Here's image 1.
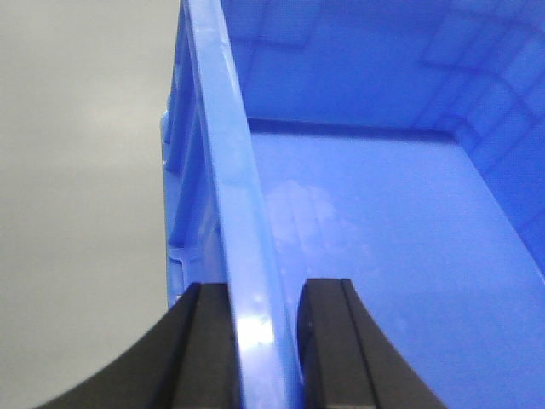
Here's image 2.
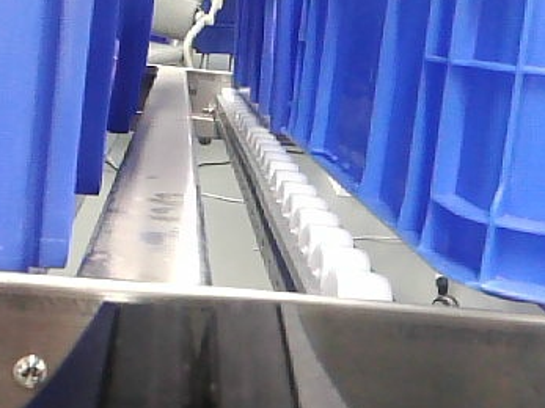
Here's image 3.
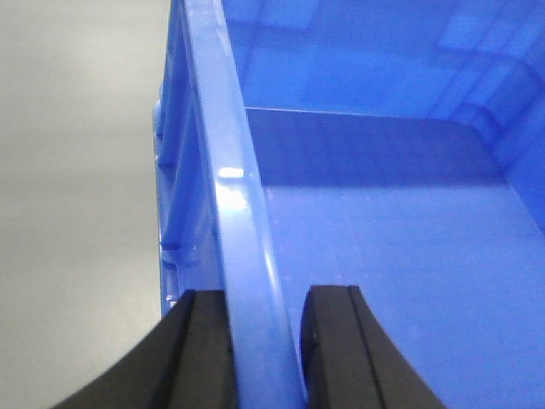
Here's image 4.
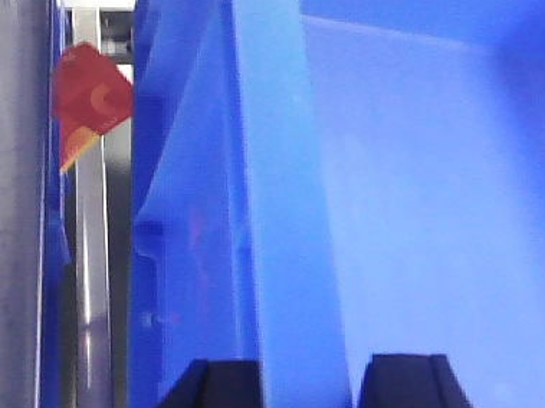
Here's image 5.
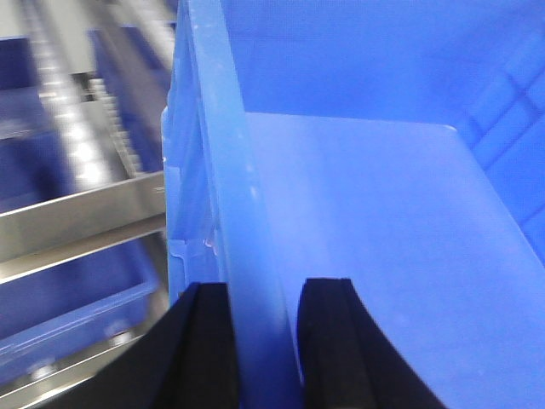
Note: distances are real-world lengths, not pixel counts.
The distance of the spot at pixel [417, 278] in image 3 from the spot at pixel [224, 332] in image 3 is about 26.4 centimeters.
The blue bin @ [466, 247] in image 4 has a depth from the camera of 31.6 centimeters.
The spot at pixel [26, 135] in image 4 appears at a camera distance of 33.5 centimeters.
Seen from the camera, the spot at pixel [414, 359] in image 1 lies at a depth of 30.2 centimeters.
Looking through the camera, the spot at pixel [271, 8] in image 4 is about 15.5 centimeters away.
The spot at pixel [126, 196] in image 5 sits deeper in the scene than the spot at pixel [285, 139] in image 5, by 6.9 centimeters.
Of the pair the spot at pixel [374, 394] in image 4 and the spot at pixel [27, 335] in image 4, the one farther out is the spot at pixel [27, 335] in image 4.
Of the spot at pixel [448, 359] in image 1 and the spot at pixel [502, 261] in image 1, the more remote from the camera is the spot at pixel [502, 261] in image 1.
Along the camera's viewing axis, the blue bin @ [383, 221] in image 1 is 36.4 centimeters out.
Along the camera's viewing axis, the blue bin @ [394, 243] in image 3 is 34.7 centimeters out.
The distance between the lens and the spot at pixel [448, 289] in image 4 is 30.5 centimeters.
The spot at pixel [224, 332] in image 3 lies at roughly 9.8 centimeters from the camera.
